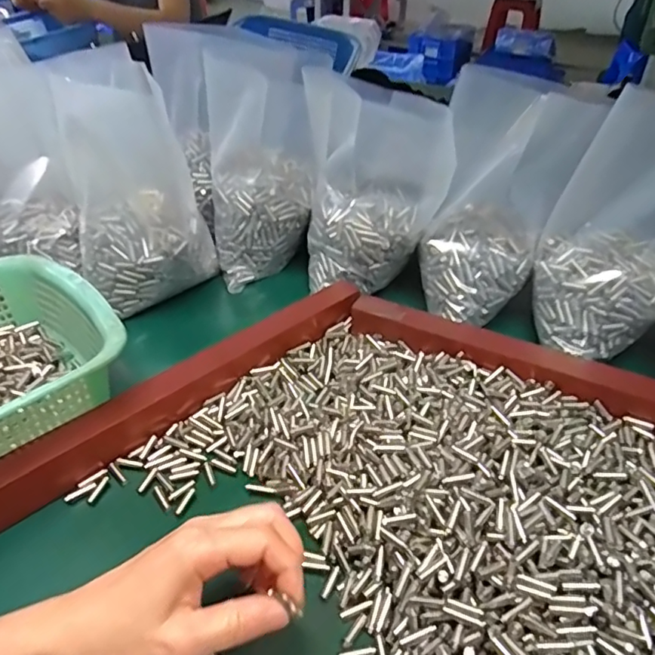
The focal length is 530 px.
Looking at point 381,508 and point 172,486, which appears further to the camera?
point 172,486

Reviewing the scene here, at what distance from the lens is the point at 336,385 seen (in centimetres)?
44.8

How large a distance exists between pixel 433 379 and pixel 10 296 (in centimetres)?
39.9

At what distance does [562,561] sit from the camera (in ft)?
1.004

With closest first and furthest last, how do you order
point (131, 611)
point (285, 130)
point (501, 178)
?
point (131, 611)
point (501, 178)
point (285, 130)

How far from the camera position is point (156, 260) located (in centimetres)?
50.7

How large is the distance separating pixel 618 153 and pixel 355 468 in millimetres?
314

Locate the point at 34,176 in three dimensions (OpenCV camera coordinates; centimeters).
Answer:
(-28.7, -14.7, 52.1)

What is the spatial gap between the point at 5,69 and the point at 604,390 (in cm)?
61.3

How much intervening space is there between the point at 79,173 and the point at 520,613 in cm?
51.5

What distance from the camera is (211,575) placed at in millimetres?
260

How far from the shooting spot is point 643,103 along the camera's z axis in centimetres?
38.7

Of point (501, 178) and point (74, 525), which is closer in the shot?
point (74, 525)

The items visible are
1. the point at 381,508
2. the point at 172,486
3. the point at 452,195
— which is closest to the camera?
the point at 381,508

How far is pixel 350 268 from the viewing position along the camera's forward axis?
1.762 feet

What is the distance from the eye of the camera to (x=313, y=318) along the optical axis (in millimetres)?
495

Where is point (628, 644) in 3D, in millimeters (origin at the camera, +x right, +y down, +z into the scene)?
(156, 165, 277)

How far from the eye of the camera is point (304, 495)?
0.370 metres

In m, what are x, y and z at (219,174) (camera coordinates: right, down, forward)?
(-0.117, -0.165, 0.575)

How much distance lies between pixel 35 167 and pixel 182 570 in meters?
0.433

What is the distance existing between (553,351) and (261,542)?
31.5cm

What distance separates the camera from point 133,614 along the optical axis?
0.244 m

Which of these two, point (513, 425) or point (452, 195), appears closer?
point (513, 425)
